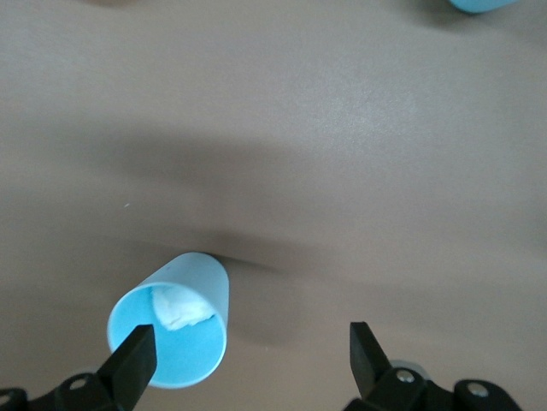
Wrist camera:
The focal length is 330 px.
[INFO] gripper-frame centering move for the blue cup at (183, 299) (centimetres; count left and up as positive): [+6.3, -2.7]
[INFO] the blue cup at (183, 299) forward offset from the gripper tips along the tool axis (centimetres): 10.3
